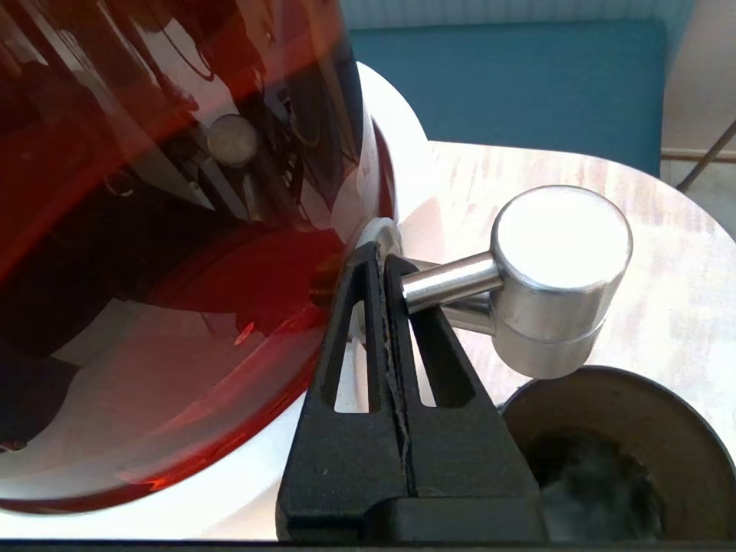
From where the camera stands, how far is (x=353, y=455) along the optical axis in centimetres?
7.3

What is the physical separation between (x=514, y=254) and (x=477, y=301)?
20mm

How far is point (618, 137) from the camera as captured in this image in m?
0.843

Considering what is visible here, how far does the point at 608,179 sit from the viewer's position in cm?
42.1

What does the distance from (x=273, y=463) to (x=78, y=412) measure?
4.4 centimetres

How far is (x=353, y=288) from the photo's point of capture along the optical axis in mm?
111

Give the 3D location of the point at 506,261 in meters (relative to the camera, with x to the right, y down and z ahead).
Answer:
(0.025, -0.003, 0.095)

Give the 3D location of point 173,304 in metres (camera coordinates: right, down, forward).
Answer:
(-0.037, 0.005, 0.093)

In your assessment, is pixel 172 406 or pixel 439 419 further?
pixel 172 406

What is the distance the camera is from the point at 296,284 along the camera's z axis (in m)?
0.114

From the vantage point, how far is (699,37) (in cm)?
100.9

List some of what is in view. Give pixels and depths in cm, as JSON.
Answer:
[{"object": "steel dispenser tap", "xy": [557, 269], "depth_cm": 9.3}]

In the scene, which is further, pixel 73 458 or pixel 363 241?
pixel 363 241

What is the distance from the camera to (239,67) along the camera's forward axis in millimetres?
85

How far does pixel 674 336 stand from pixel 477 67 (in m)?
0.785

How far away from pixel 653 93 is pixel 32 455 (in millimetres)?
1022

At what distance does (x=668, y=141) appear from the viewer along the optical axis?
1226 mm
